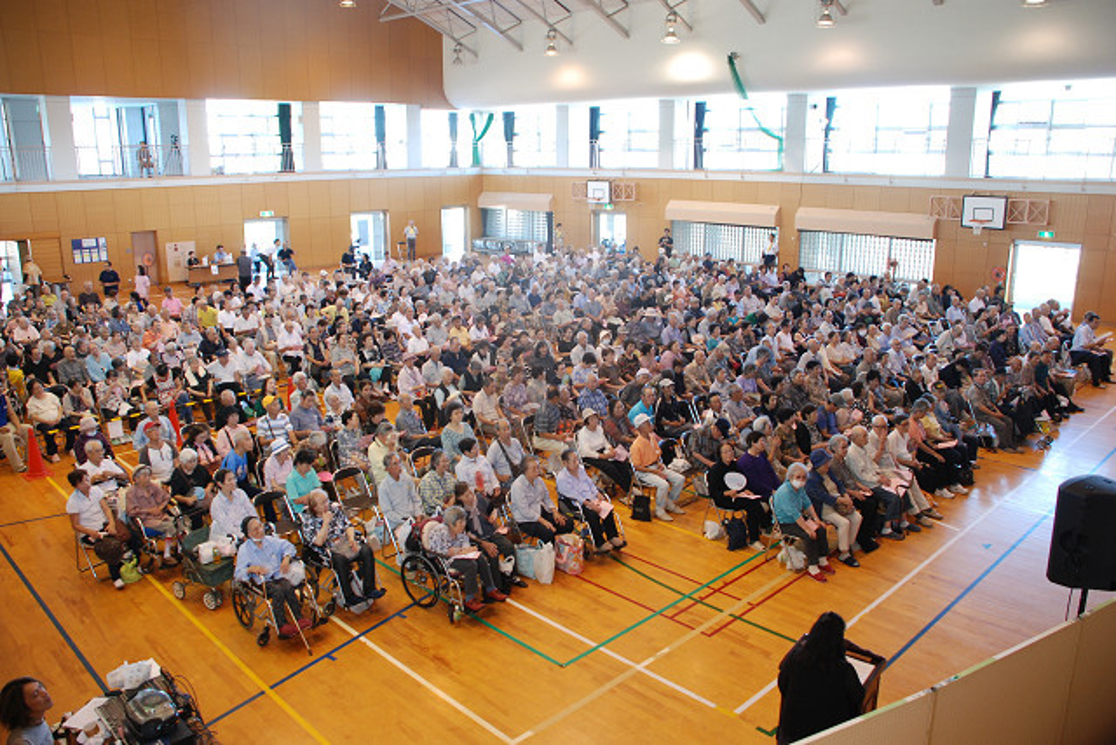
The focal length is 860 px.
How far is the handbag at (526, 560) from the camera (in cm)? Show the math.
Endpoints: (528, 545), (528, 578)
True size ≈ 34.8 cm
Apparent size = 578 - 545 = 33 px
Depth = focal length * true size / apparent size = 860 * 34.8 / 33 = 906.9 cm
